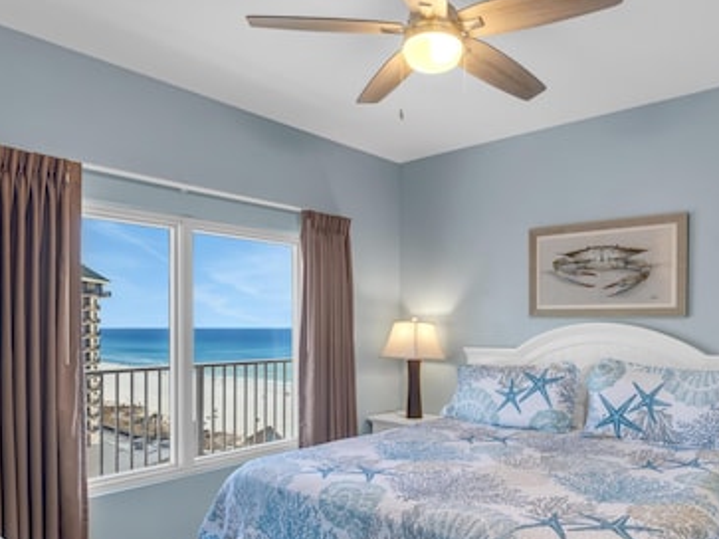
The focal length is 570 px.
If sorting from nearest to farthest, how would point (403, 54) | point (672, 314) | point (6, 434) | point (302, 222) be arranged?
point (403, 54)
point (6, 434)
point (672, 314)
point (302, 222)

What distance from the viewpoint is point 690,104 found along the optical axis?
3204mm

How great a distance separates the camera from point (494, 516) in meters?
1.79

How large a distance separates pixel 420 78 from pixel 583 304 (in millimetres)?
1757

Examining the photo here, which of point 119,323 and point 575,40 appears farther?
point 119,323

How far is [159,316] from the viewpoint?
349 centimetres

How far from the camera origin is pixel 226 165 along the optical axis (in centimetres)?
365

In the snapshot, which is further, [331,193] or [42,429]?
[331,193]

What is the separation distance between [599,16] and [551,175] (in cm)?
152

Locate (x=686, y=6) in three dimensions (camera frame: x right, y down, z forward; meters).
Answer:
(1.40, -1.12, 2.32)

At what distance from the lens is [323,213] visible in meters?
4.19

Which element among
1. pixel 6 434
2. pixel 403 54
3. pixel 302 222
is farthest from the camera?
pixel 302 222

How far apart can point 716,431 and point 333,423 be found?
244 centimetres

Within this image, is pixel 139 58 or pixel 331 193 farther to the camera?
pixel 331 193

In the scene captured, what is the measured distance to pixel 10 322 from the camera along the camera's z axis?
271 centimetres

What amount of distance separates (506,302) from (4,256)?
2.96m

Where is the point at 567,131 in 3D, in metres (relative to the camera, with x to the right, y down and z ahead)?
(1.44, -0.94, 3.79)

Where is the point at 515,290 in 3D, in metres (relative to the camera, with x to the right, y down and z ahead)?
(1.15, 0.15, 4.00)

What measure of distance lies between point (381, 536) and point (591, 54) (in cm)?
243

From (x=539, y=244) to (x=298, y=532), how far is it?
253 cm

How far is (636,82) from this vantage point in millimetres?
3079

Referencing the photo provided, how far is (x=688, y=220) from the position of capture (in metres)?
3.18

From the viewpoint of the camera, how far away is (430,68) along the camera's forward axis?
2.14 meters
